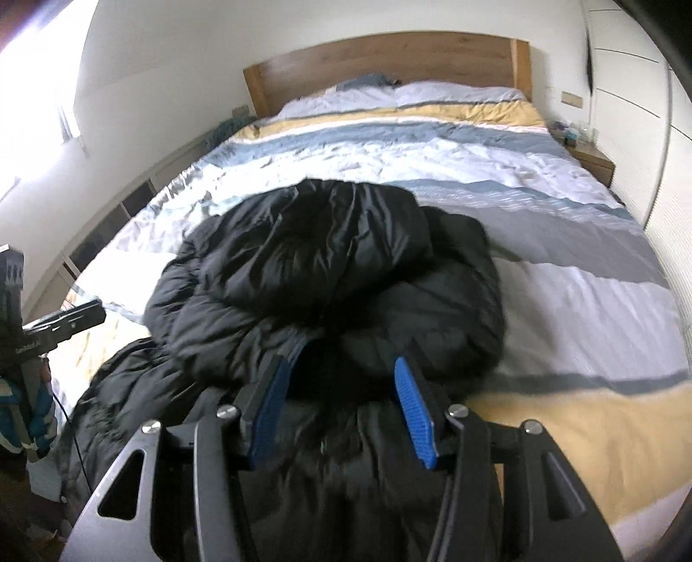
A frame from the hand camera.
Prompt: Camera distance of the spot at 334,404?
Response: 19.8 cm

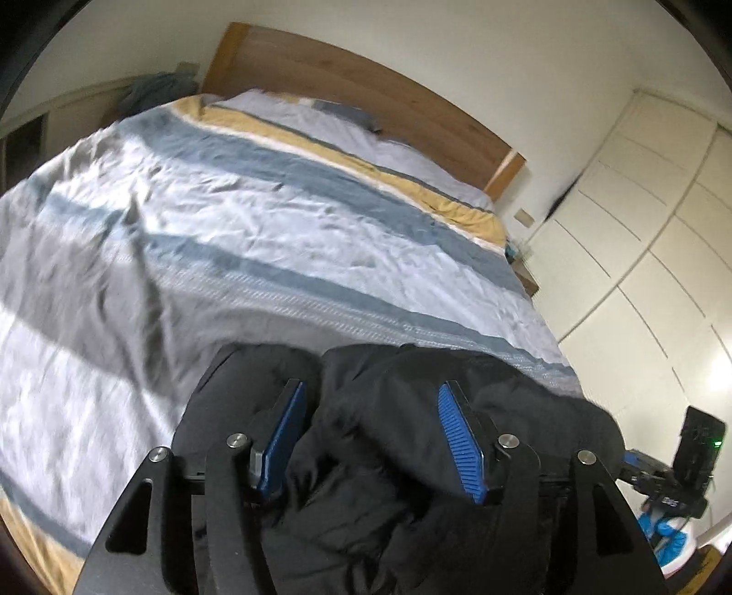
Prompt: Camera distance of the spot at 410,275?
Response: 63.5 cm

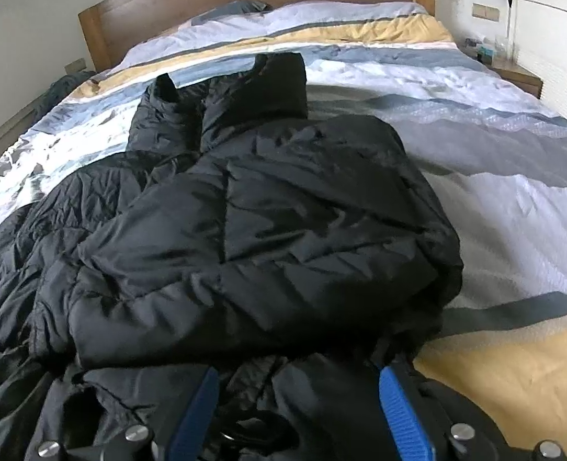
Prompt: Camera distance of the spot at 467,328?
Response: 20.1 cm

